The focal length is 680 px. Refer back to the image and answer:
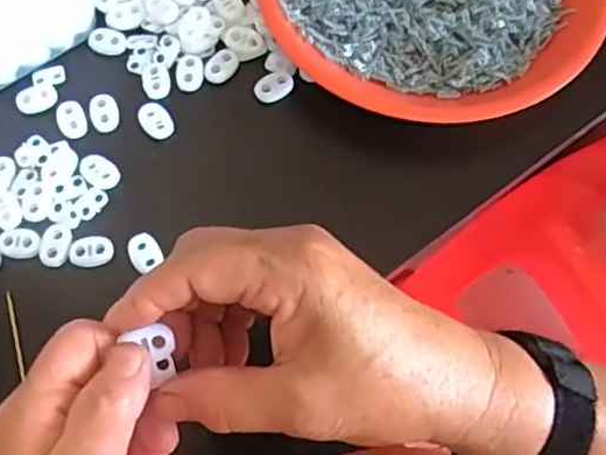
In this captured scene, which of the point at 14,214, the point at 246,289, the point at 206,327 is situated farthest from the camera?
the point at 14,214

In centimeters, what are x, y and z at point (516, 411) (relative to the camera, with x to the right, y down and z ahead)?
(7.9, 6.8, 25.9)

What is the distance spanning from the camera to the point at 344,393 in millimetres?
236

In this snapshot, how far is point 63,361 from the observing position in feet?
0.804

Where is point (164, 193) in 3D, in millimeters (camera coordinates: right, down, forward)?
(-75, -19, 361)

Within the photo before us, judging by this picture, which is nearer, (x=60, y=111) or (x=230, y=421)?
(x=230, y=421)

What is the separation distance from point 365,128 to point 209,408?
0.193 meters

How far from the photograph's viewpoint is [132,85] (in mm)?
381

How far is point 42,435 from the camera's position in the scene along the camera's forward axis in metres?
0.225

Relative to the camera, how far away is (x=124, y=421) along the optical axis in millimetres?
233

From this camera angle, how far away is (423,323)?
25.4 centimetres

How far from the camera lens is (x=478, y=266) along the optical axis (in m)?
0.792

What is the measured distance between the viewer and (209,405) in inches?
9.77

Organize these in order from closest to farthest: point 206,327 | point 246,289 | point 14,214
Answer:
point 246,289 < point 206,327 < point 14,214

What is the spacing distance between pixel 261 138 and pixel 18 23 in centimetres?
15.2

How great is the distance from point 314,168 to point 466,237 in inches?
18.33

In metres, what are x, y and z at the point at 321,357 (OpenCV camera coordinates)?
(0.006, 0.045, 0.236)

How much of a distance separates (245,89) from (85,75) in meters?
0.093

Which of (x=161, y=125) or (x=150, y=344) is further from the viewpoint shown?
(x=161, y=125)

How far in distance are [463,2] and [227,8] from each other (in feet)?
0.435

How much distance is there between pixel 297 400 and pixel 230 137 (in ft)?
0.594

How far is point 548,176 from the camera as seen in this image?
0.697 meters
